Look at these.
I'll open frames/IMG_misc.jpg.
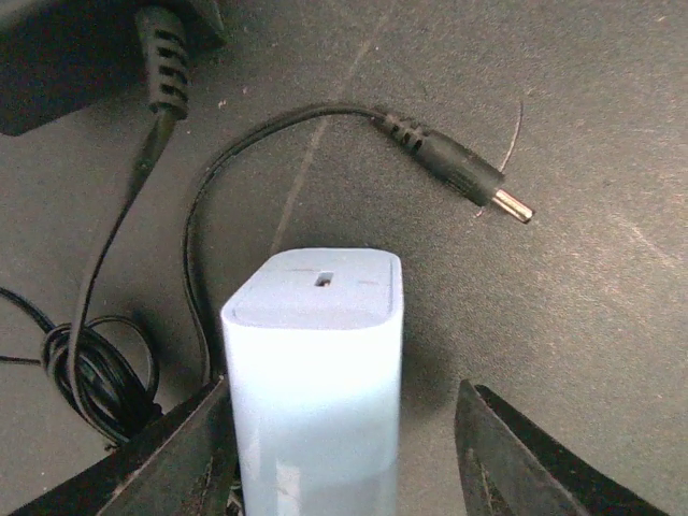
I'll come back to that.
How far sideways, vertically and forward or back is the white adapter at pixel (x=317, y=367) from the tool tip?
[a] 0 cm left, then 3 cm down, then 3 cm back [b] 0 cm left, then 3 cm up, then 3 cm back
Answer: [b] 0 cm left, then 3 cm up, then 3 cm back
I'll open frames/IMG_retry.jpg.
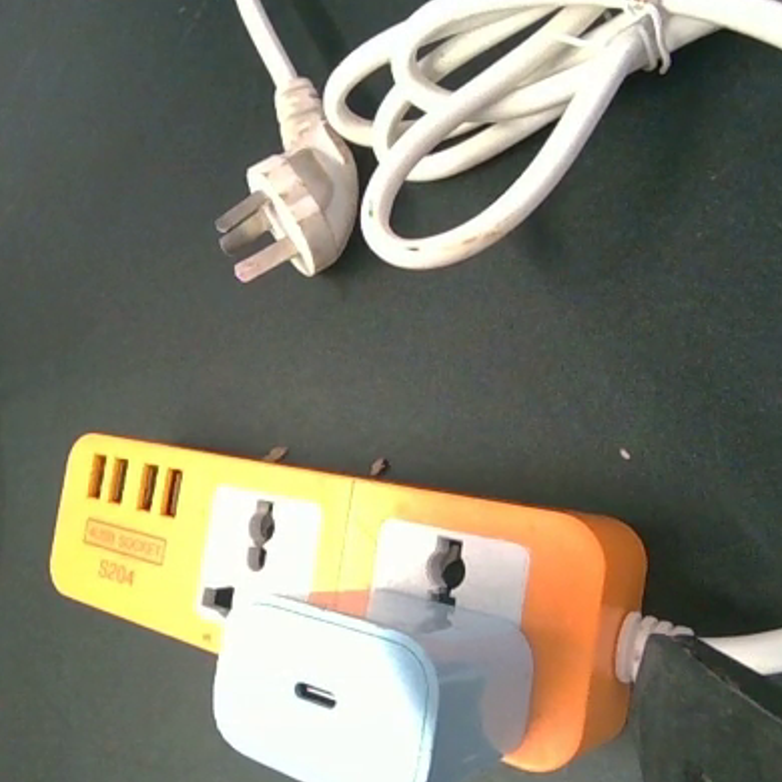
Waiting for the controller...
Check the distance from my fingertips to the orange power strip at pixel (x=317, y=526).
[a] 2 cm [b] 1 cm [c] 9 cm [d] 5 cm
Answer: [c] 9 cm
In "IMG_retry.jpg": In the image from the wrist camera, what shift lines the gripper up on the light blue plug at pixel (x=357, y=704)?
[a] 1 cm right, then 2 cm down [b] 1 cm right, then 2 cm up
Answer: [a] 1 cm right, then 2 cm down
